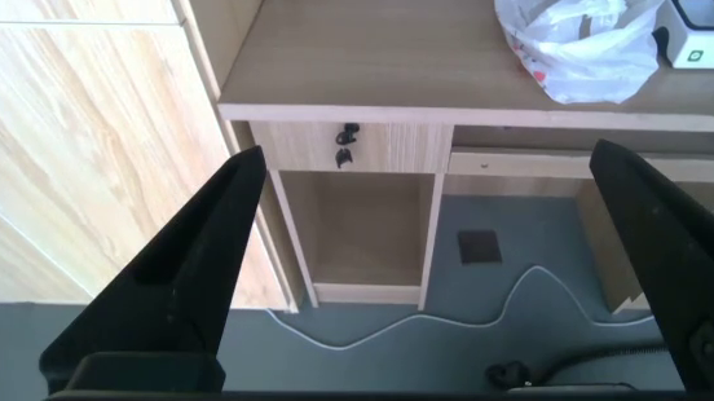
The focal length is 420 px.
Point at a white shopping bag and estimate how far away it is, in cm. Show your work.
Position in the image: (577, 0)
Endpoints: (498, 19), (655, 19)
Size in pixels = 655 − 498 = 157 px
Physical size ≈ 19.4 cm
Distance from the camera = focal length × physical size / size in pixels = 420 × 19.4 / 157 = 51.9 cm
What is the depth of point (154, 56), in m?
0.47
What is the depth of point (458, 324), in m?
1.01
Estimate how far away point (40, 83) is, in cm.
50.3
